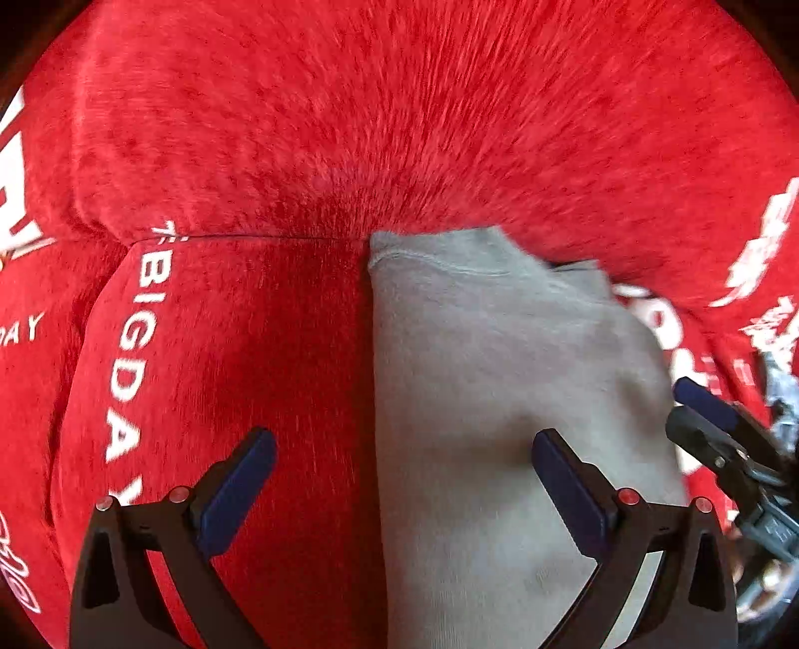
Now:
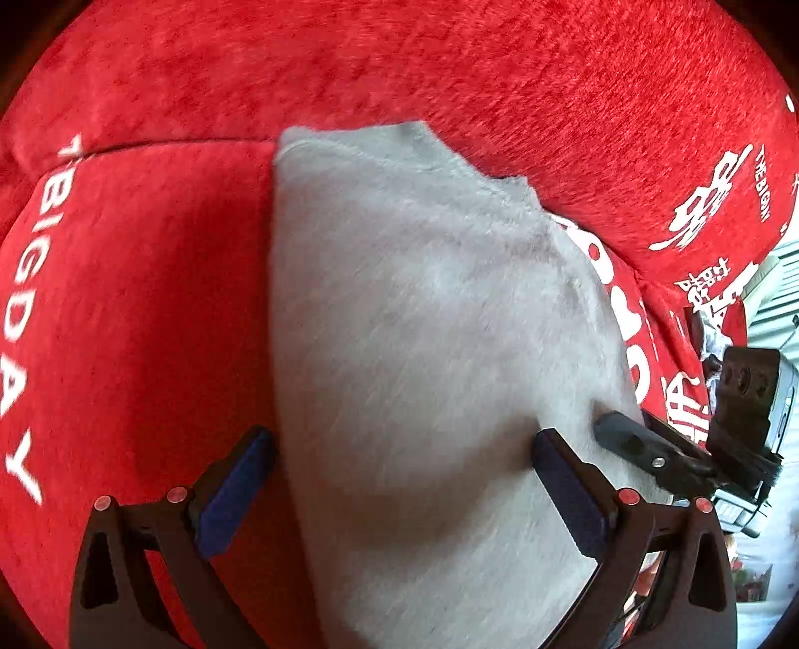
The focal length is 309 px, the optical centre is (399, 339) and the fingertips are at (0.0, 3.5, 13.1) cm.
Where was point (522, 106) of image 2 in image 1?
[583, 204]
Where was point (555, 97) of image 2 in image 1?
[612, 192]
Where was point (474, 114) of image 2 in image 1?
[541, 216]
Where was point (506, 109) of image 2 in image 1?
[569, 209]
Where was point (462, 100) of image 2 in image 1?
[530, 206]
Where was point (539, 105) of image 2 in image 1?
[599, 202]
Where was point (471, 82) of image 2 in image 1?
[536, 190]
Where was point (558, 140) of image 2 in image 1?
[619, 229]
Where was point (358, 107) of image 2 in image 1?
[438, 216]
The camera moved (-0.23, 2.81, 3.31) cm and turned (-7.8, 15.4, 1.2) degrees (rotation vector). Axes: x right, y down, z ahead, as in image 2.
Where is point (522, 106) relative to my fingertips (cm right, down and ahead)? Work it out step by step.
Same point in image 1: (583, 204)
Lens distortion: too large to triangulate
Depth ≈ 12.7 cm
Right of the camera ≈ 7.0 cm
Down from the camera ≈ -13.2 cm
From the fingertips = (right, down, depth) − fingertips = (7.0, -13.2, 12.7) − (0.0, 3.5, 13.1) = (7.0, -16.7, -0.4) cm
Would the fingertips close on that exact spot? no
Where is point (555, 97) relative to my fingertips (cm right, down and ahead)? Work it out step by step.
Same point in image 1: (612, 192)
Lens distortion: too large to triangulate
Depth ≈ 11.7 cm
Right of the camera ≈ 8.8 cm
Down from the camera ≈ -13.8 cm
From the fingertips = (right, down, depth) − fingertips = (8.8, -13.8, 11.7) − (0.0, 3.5, 13.1) = (8.8, -17.3, -1.4) cm
Would the fingertips close on that exact spot? no
